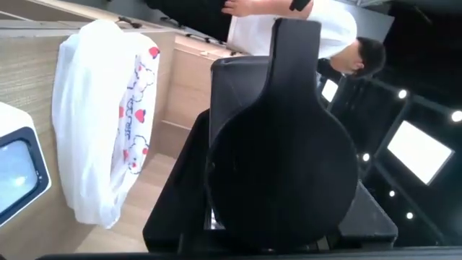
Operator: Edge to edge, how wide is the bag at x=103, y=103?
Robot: 18.0 cm
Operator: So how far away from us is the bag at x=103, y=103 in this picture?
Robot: 35.2 cm
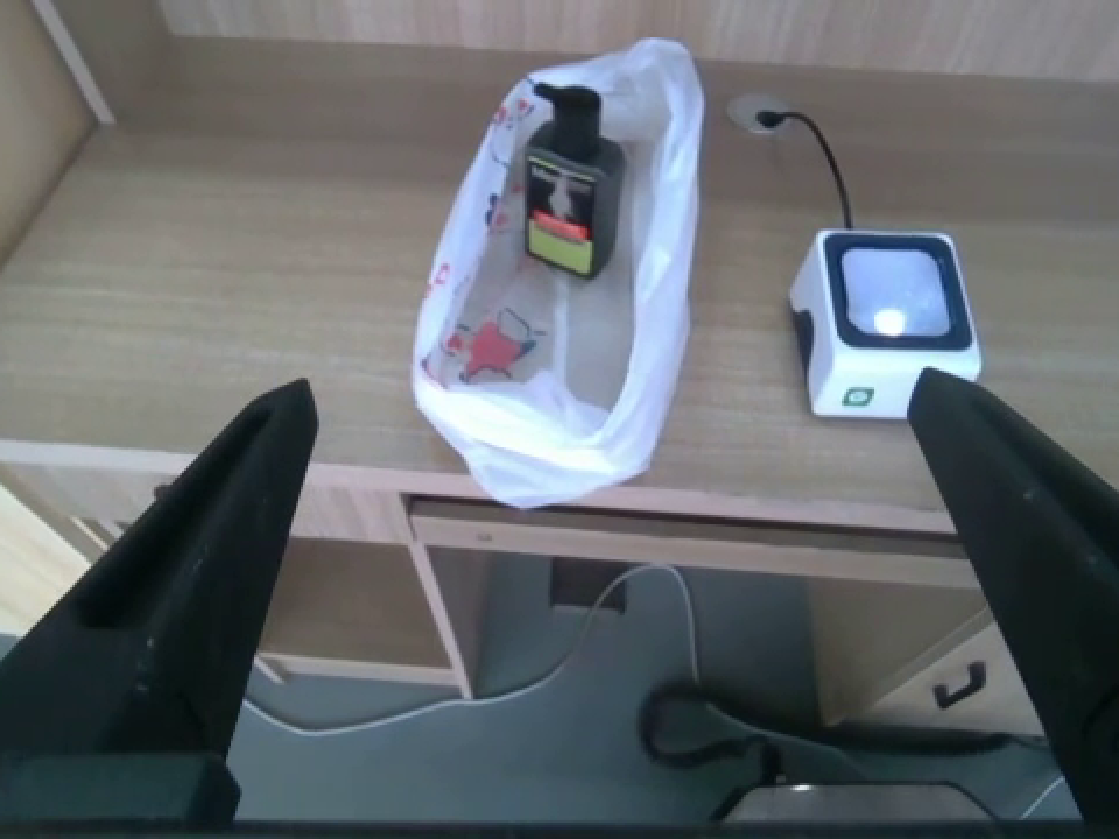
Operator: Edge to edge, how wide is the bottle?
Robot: 6.4 cm
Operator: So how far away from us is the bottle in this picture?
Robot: 49.9 cm
